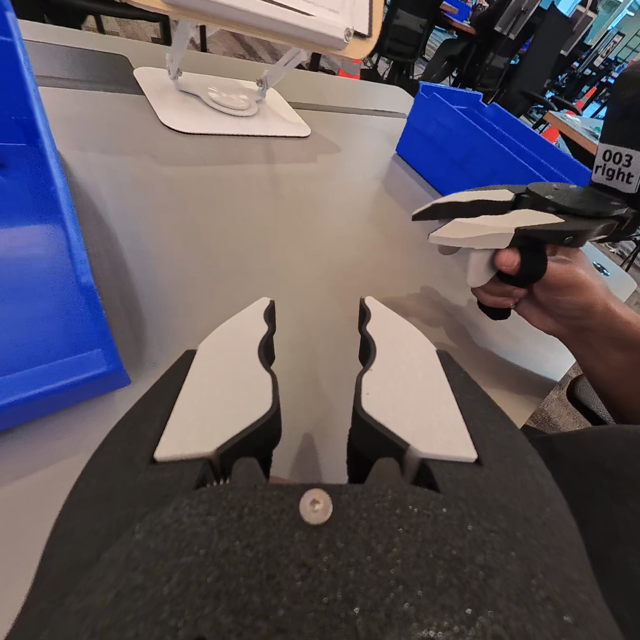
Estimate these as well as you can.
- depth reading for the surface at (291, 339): 23.3 cm
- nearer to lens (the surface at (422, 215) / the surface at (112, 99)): the surface at (422, 215)
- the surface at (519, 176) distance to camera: 36.8 cm
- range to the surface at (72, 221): 11.4 cm
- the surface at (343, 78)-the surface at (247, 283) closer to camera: the surface at (247, 283)
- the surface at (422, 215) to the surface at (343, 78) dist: 65.4 cm
